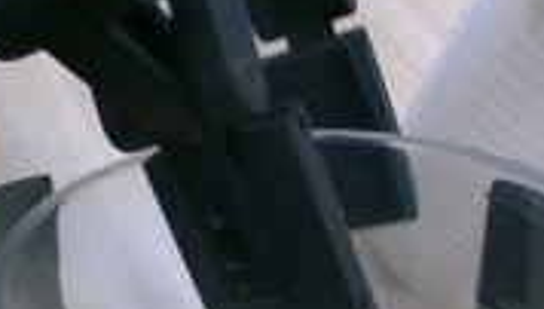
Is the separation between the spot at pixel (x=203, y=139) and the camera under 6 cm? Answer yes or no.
no
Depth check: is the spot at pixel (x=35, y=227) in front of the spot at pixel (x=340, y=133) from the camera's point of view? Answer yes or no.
yes
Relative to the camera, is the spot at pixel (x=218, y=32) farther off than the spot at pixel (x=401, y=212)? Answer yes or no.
no
